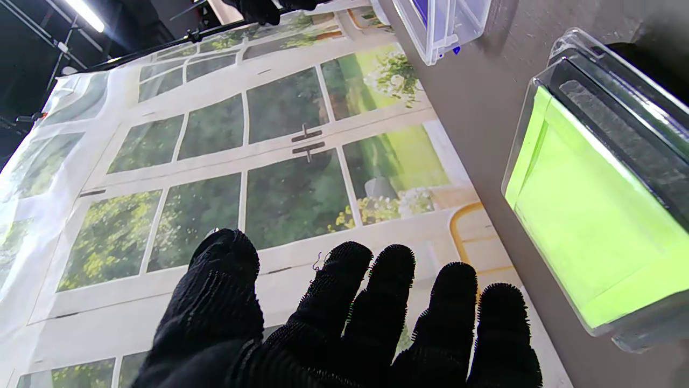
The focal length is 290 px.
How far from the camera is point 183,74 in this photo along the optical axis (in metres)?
0.883

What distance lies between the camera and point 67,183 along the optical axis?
2.297 ft

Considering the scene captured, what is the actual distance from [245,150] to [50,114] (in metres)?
0.753

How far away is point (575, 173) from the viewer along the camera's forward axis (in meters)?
0.166

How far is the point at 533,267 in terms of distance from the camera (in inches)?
14.40

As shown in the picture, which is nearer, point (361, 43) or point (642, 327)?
point (642, 327)

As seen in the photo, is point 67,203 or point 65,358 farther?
point 67,203

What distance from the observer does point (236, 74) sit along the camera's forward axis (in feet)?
2.716

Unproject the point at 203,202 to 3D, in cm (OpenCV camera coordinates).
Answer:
(-26.4, -0.7, 58.3)

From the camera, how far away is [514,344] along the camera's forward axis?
0.103m

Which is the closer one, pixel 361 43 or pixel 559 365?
pixel 559 365

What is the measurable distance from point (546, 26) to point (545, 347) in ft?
1.198

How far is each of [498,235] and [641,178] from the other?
1.147ft

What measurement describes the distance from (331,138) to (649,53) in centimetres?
50.3

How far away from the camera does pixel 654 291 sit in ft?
0.450

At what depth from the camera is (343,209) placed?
1.701 ft

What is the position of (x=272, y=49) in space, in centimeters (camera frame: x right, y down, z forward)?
(-18.9, -46.1, 86.7)

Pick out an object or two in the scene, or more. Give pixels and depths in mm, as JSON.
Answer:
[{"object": "green-lidded box", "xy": [586, 210], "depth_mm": 167}]
